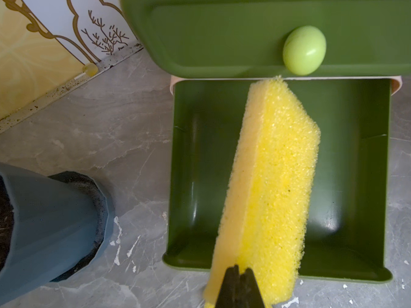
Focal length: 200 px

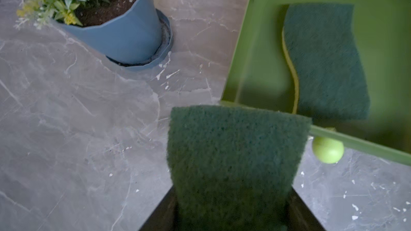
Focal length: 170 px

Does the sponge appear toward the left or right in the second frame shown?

right

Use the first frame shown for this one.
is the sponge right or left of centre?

right

